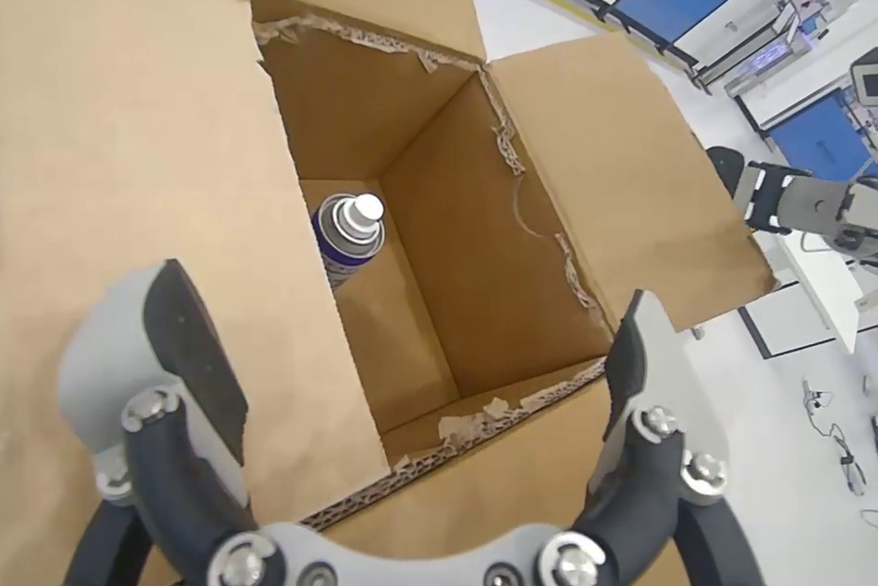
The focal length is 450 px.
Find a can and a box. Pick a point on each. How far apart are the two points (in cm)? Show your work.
Can: pixel (345, 239), depth ≈ 26.3 cm
Box: pixel (83, 150), depth ≈ 13.7 cm
Offset in the image plane ≈ 6.8 cm
Depth offset = 26.3 - 13.7 = 12.6 cm
Total distance = √(offset in the image plane² + depth offset²) = √(6.8² + 12.6²) = 14.3 cm
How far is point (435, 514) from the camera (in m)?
0.156
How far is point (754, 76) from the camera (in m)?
4.749
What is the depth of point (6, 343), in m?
0.110
